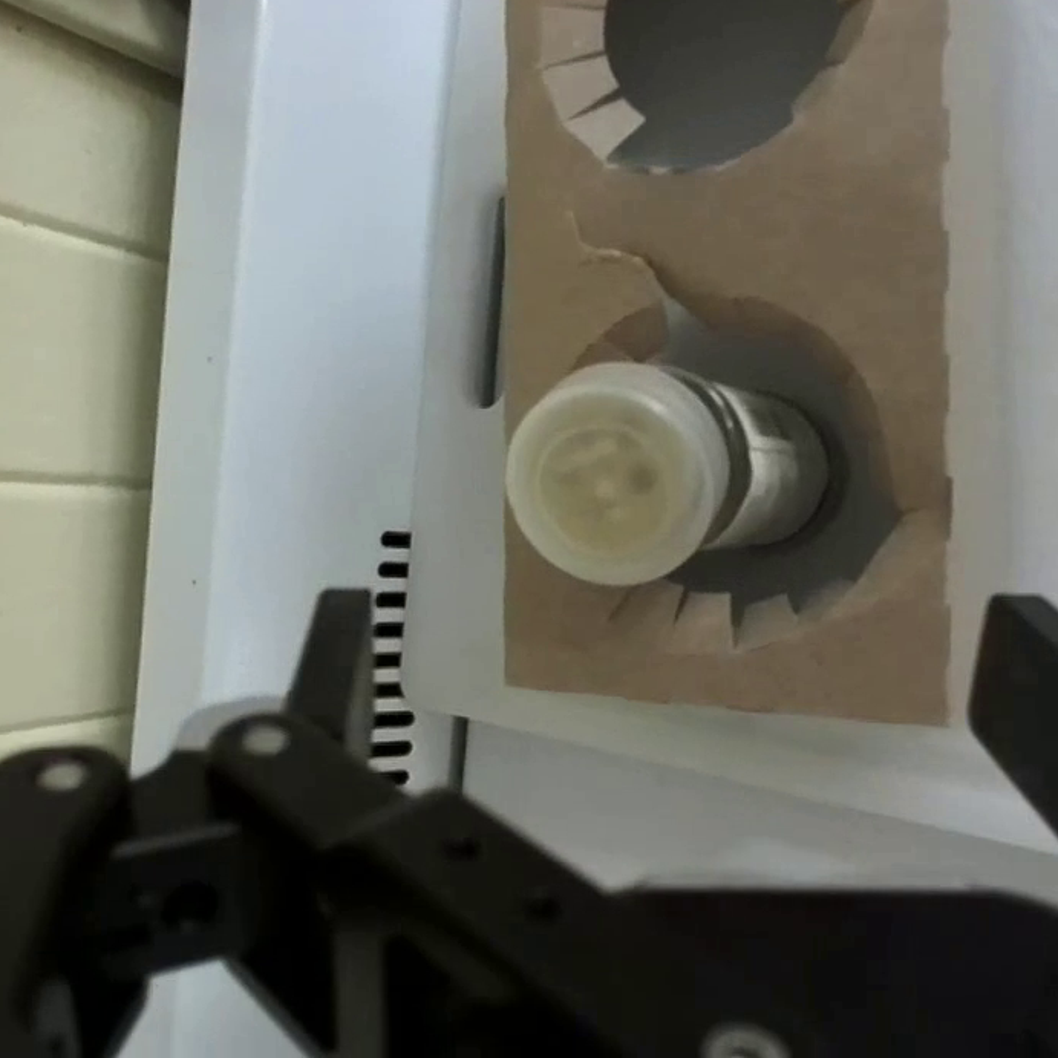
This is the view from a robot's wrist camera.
- What does the lid measure across? (Unit: inches) Just the number.
= 1.9
- What distance is the lid from the camera at? (Unit: inches) Just the number.
= 9.1
- What is the direct line distance between the lid at pixel column 616, row 463 and the brown cardboard box at pixel column 787, row 236? (Unit: inches) Just the number.
= 2.6
